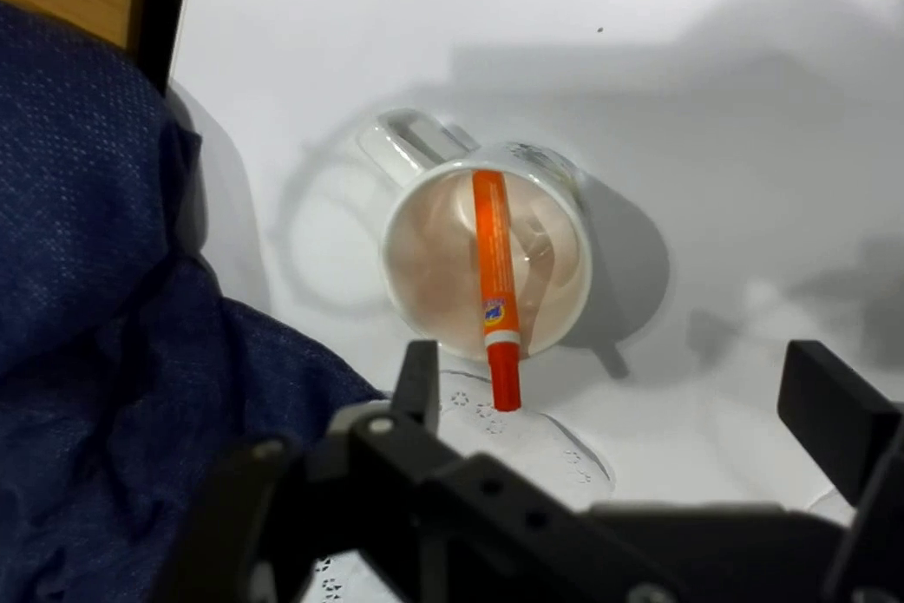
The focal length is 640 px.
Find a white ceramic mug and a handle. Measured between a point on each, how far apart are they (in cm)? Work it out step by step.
White ceramic mug: at (427, 245), depth ≈ 31.7 cm
Handle: at (408, 141), depth ≈ 29.4 cm
Difference across the image ≈ 4.7 cm
Depth difference = 31.7 - 29.4 = 2.3 cm
Total distance = √(difference across the image² + depth difference²) = √(4.7² + 2.3²) = 5.2 cm
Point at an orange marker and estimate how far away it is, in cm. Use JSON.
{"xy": [488, 187], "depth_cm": 32.2}
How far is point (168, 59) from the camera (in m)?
0.36
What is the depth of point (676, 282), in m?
0.36
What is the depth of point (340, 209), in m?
0.38
